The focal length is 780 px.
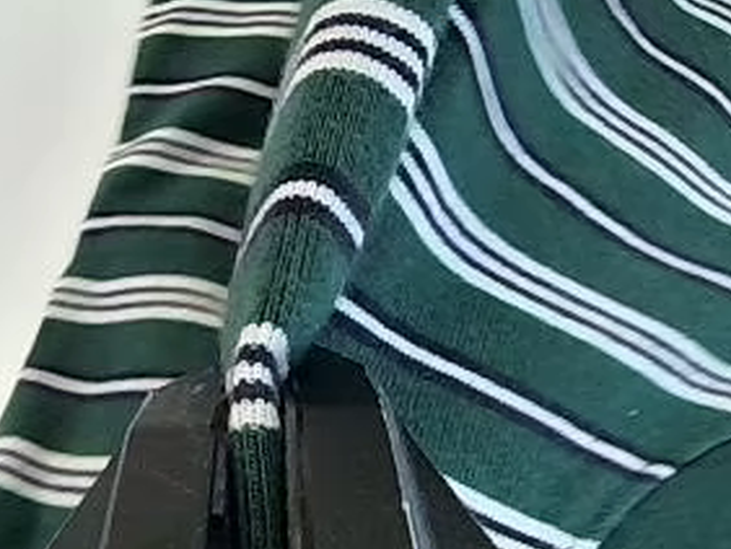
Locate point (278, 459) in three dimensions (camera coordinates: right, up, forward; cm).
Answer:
(-0.8, -1.7, 7.2)

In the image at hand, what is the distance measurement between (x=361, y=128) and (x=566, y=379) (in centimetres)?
7.5

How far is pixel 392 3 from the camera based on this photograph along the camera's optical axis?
3.88 inches

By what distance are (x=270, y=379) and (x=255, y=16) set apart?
142 millimetres

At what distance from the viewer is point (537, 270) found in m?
0.155

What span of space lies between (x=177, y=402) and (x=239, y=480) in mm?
10

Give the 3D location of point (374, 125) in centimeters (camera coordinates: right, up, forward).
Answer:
(0.1, 1.7, 9.3)

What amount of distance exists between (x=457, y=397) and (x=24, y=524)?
75mm

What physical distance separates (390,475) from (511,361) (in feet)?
0.259

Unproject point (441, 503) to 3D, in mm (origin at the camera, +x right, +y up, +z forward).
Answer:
(6, -19, 67)

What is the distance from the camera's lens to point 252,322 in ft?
0.262

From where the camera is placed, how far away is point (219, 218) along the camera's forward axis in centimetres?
15.2

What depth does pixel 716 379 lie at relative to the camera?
0.545 feet

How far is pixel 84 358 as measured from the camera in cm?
13.8

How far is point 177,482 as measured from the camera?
6.5 cm

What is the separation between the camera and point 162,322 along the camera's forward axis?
138 millimetres

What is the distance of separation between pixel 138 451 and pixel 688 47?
0.584 feet

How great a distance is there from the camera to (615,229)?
0.172 metres
